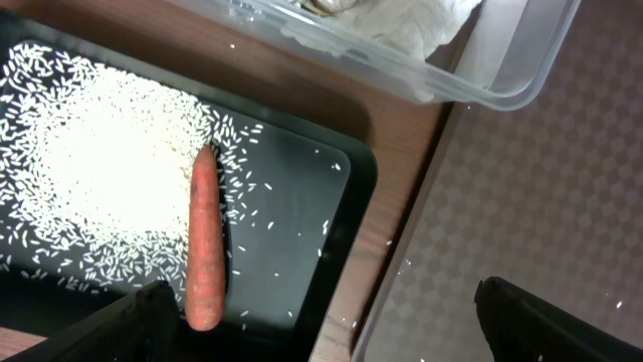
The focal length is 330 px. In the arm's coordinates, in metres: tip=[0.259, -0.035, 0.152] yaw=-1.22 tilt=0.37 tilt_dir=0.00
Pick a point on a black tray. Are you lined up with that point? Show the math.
Black tray: at (317, 192)
Going straight down, the gripper lands at: (295, 203)
Error right in the image: about 0.017 m
Error up in the image: about 0.009 m
Image right, in the arm's axes = (cos(yaw), sin(yaw)) = (cos(-1.22), sin(-1.22)) = (0.344, -0.939)
Image up, in the arm's axes = (-sin(yaw), cos(yaw)) = (0.939, 0.344)
Move = error right * image right + error up * image up = 0.017 * (0.344, -0.939) + 0.009 * (0.939, 0.344) = (0.014, -0.013) m
Goal = tip + move = (0.259, -0.035) + (0.014, -0.013) = (0.273, -0.048) m
Length of the move = sqrt(0.014^2 + (-0.013)^2) = 0.019 m
Lined up (within 0.02 m)? 0.019 < 0.02, so yes
